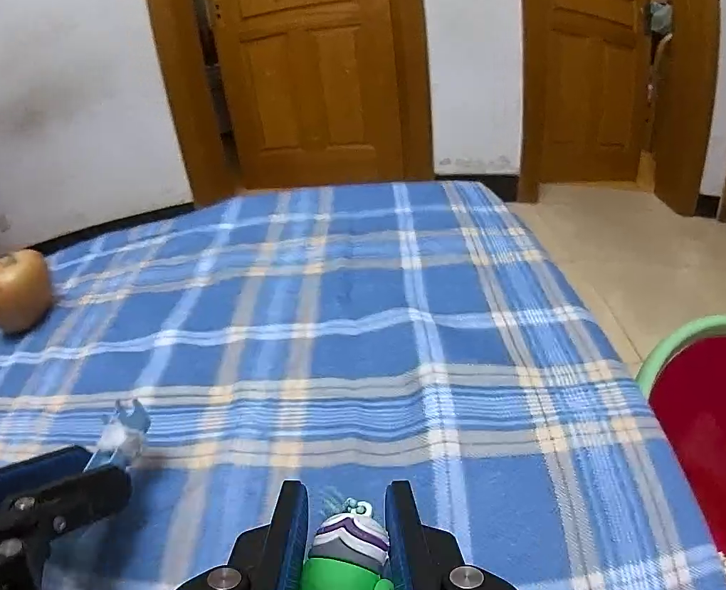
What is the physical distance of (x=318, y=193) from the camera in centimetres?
40.4

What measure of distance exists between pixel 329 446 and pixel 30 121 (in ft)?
6.869

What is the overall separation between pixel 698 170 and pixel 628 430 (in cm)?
219.5

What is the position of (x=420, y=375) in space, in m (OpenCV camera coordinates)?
(0.026, 0.037, 0.199)

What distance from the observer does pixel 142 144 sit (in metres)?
1.575

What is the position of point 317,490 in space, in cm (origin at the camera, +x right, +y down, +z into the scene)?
(-1.7, 7.4, 15.5)

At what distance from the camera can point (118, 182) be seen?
5.440ft

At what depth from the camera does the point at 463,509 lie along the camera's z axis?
0.468 ft

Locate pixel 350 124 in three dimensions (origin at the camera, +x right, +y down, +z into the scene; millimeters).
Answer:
(-49, -751, 1822)

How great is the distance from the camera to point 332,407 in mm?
190

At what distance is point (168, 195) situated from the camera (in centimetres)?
172.0

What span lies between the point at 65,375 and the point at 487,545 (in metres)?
0.254

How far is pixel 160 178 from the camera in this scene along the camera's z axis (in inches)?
65.82

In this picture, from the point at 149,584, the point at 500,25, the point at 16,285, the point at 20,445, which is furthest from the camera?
the point at 500,25

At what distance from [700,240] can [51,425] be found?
2.134 m

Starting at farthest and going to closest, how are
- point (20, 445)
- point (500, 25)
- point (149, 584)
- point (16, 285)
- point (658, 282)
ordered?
point (500, 25), point (658, 282), point (16, 285), point (20, 445), point (149, 584)

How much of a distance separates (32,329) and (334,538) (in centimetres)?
31.9

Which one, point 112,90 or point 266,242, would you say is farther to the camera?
point 112,90

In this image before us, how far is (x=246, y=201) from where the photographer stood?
1.314 feet

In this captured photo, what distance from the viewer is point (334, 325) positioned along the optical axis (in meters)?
0.241

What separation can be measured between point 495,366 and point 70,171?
2036 mm

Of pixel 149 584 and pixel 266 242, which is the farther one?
pixel 266 242

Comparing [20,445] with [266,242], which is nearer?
[20,445]
